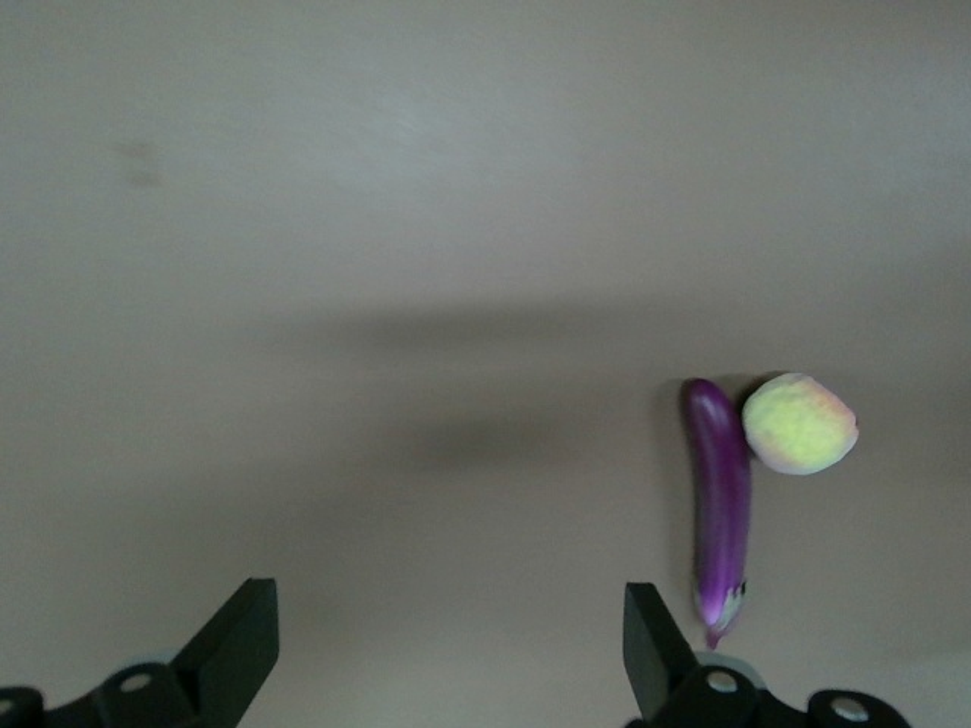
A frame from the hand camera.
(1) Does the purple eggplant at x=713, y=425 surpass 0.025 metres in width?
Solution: Yes
